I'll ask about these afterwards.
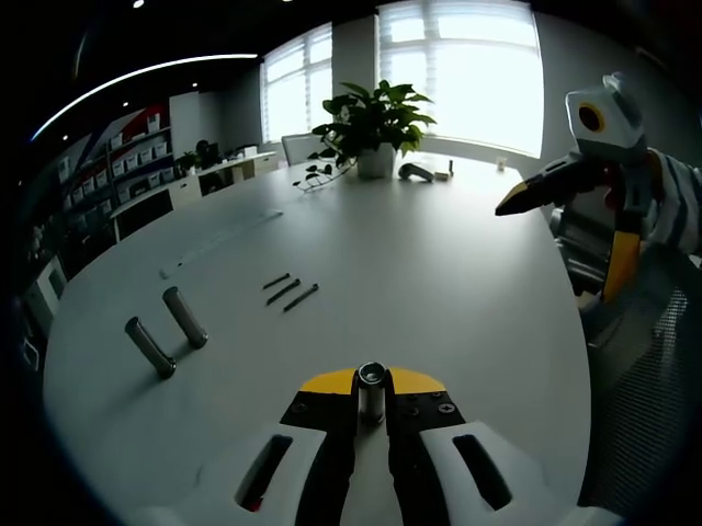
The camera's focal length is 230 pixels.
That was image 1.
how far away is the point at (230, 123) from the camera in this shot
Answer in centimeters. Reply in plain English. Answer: Somewhere near 363.6 cm.
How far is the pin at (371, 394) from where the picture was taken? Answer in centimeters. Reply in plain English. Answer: The pin at (371, 394) sits about 11.0 cm away.
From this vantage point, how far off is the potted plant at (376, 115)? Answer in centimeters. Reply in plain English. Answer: Roughly 63.0 cm from the viewpoint.
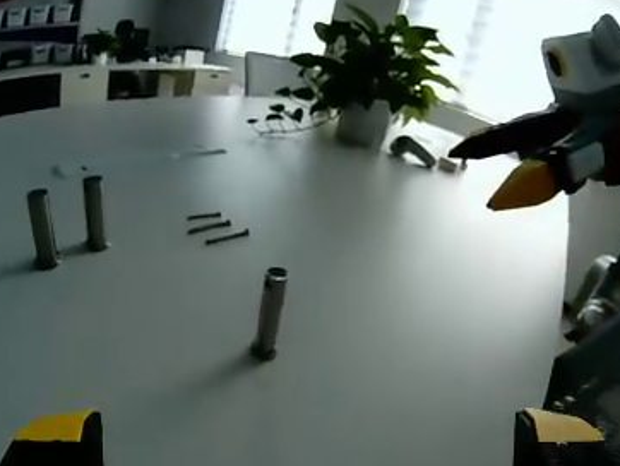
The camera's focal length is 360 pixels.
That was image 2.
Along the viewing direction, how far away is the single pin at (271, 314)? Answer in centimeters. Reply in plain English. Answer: It's about 21.2 cm away.
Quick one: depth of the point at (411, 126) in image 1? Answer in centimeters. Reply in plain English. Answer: Roughly 70.7 cm.
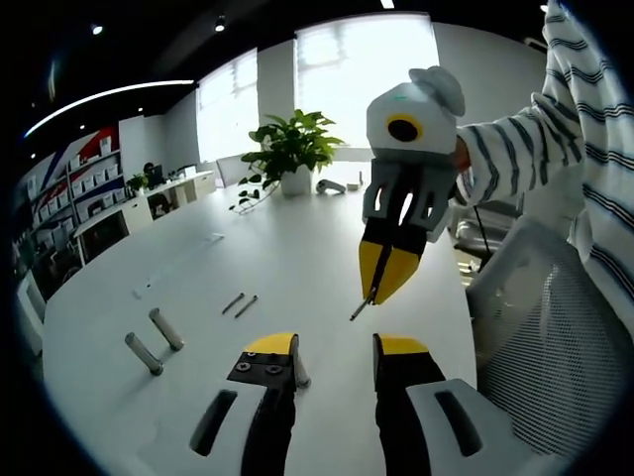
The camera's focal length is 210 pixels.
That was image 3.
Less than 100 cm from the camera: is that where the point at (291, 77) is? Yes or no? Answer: no
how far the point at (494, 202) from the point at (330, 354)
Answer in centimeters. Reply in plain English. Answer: 140.5 cm or so.
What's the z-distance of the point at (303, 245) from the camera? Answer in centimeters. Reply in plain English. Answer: Its depth is about 46.1 cm.
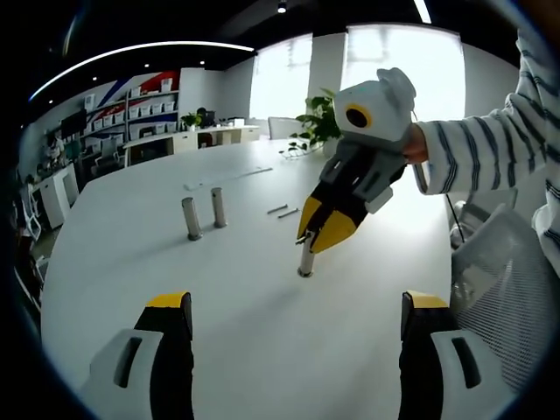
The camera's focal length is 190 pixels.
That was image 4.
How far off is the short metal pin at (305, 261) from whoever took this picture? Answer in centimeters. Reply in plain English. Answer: The depth is 21.4 cm.
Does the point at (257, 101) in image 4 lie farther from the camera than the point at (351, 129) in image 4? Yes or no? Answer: yes
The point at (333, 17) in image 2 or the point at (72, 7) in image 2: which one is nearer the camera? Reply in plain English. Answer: The point at (333, 17) in image 2 is nearer.
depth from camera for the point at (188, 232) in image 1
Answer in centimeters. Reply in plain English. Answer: Looks like 43.9 cm.
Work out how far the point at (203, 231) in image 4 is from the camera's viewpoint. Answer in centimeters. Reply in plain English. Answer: About 28.3 cm from the camera.
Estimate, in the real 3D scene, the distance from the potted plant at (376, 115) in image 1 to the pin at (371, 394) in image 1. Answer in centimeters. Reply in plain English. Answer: It's about 76.2 cm.
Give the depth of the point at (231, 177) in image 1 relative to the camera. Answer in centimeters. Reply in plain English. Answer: Maybe 303.6 cm.
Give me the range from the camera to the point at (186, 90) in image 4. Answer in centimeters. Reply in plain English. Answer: It's 356.2 cm away.
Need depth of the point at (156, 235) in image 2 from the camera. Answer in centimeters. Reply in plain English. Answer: Close to 33.2 cm.
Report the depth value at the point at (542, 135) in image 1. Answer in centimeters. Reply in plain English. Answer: Around 137.7 cm.
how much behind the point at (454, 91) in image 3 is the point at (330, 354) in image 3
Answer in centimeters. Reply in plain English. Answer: About 11.2 cm further away.
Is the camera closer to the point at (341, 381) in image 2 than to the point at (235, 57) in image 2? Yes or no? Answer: yes
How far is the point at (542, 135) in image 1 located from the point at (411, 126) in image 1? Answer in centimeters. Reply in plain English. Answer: Somewhere around 172.4 cm.
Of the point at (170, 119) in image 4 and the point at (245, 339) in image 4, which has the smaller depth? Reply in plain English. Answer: The point at (245, 339) in image 4 sits closer.
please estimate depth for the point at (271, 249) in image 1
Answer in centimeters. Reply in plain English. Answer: Depth: 35.1 cm.
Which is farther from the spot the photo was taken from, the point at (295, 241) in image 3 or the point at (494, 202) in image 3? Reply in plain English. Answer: The more distant is the point at (494, 202) in image 3.
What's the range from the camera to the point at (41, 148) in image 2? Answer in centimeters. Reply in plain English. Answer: The depth is 49.6 cm.
